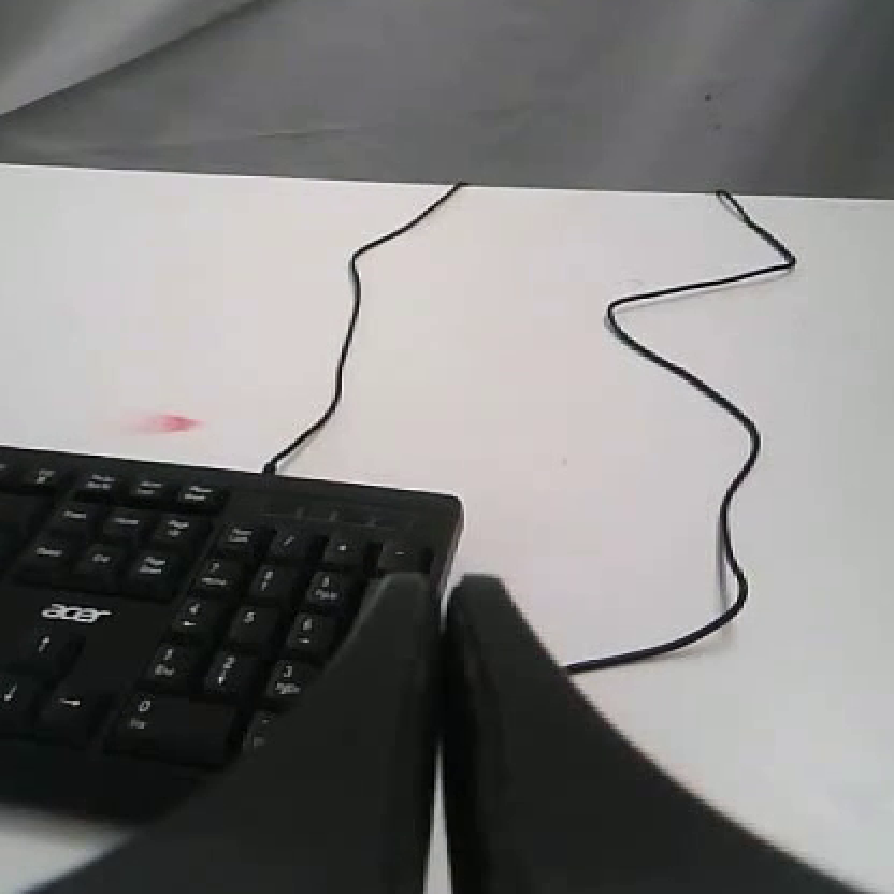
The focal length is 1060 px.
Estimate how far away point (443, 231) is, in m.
0.631
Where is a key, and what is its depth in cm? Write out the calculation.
Location: (160, 727)
Edges: (118, 719), (228, 738)
Span in pixels = √((228 - 118)² + (738 - 719)²) = 112 px
True span ≈ 3.3 cm
Distance from the camera = focal length × true span / span in pixels = 1060 × 3.3 / 112 = 31.2 cm
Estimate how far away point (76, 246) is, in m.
0.622
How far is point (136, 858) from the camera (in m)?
0.062
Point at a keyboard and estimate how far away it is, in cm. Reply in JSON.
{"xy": [26, 626], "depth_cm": 32.6}
